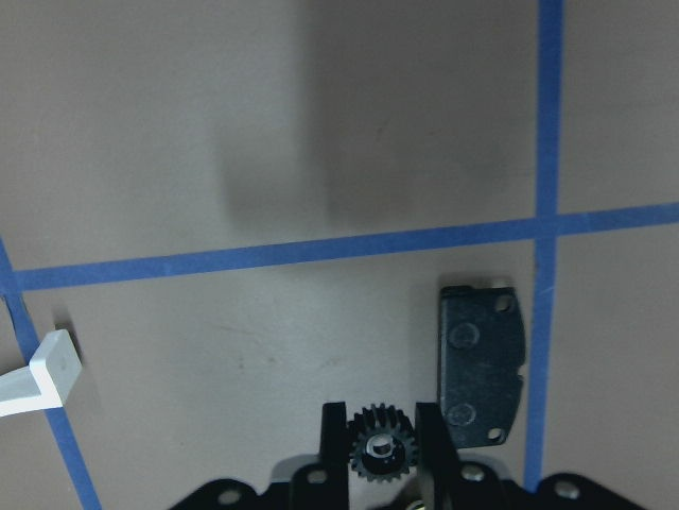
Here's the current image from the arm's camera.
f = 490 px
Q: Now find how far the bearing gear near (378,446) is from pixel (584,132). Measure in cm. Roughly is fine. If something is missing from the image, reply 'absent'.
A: About 16 cm.
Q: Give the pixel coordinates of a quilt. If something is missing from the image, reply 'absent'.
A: absent
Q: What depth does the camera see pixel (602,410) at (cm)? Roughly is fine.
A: About 26 cm.
